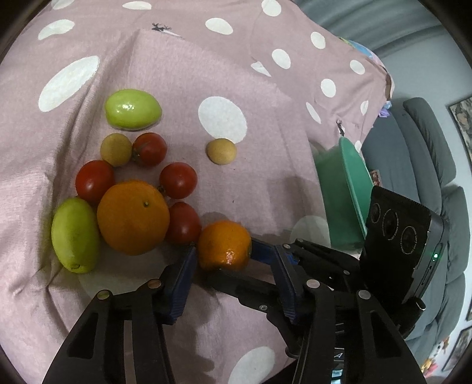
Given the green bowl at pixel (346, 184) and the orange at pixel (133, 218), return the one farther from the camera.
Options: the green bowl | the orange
the green bowl
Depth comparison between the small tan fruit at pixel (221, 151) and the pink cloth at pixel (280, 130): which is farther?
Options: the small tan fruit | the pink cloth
the pink cloth
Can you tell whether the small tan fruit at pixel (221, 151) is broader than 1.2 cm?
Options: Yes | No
Yes
